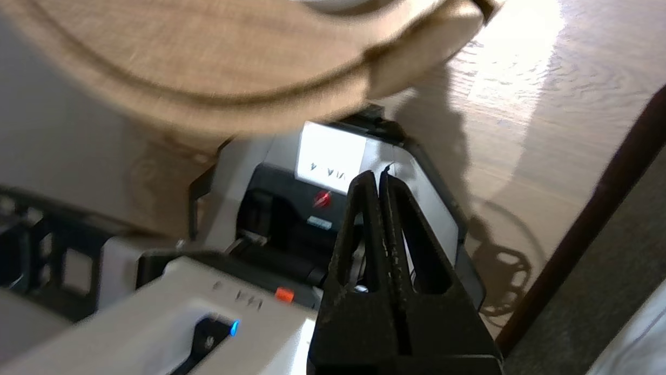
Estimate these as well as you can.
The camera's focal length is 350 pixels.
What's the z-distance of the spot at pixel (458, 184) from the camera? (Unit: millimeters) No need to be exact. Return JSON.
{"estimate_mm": 756}
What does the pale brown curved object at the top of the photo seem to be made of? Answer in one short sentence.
It seems to be made of wood.
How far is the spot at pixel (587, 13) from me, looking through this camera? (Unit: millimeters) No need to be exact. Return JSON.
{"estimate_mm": 567}
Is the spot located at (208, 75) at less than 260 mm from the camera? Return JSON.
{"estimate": true}
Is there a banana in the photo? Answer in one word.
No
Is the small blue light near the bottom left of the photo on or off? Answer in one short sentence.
The small blue light is on.
